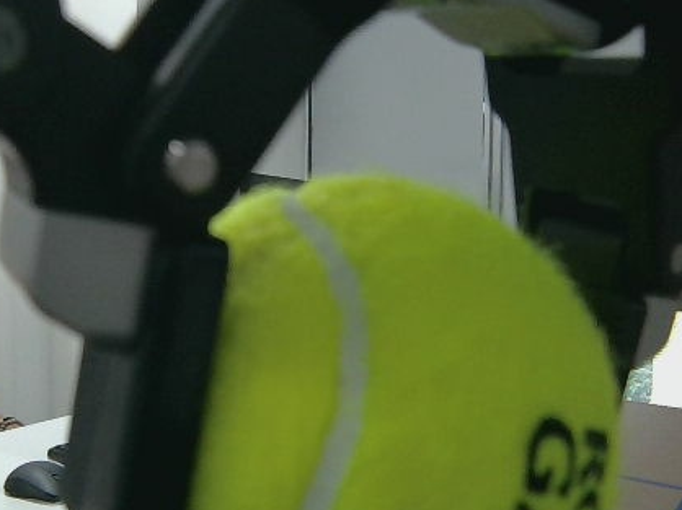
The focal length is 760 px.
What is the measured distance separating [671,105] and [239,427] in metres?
0.080

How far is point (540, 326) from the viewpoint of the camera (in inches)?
4.09

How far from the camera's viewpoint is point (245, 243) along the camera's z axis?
0.096 meters

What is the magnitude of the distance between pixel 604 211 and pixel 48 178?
0.318 feet

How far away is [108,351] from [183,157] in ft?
0.079

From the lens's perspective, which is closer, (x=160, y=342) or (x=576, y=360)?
(x=160, y=342)

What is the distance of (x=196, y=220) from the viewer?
3.17 inches

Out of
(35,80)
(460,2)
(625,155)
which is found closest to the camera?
(35,80)

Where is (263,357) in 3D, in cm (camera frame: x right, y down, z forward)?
(-0.9, 1.2, 9.0)

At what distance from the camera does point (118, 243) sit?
0.078 meters

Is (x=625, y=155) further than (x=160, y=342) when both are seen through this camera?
Yes

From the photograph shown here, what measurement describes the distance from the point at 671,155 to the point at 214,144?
0.259ft

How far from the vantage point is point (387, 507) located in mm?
91

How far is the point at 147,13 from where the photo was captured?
8.4 centimetres

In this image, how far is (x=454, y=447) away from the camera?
95 mm

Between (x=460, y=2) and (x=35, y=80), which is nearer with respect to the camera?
(x=35, y=80)

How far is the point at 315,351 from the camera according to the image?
0.300ft

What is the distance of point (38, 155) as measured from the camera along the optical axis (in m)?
0.074

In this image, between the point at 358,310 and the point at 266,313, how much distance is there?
1.1cm

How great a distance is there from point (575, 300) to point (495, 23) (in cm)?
4.1

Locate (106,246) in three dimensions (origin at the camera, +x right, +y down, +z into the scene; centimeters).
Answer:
(-2.5, -0.1, 7.8)

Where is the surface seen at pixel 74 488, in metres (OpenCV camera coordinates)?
(-0.034, 0.030, 0.094)

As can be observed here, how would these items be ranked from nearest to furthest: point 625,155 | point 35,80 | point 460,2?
point 35,80 < point 460,2 < point 625,155
